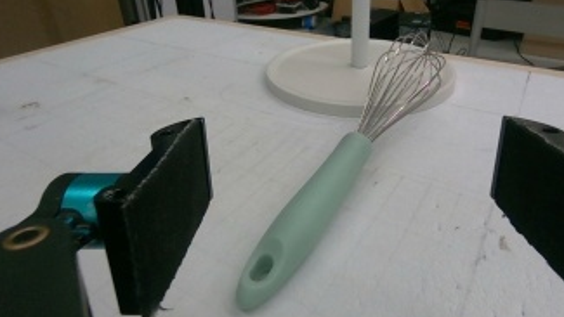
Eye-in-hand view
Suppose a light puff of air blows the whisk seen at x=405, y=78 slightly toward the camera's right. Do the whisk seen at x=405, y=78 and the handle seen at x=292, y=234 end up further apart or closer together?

further apart

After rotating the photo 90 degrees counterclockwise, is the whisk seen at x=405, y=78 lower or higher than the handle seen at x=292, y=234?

higher

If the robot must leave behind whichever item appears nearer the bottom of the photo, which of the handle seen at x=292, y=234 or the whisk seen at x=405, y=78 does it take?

the whisk

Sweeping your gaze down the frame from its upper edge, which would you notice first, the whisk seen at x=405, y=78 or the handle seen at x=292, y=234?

the whisk

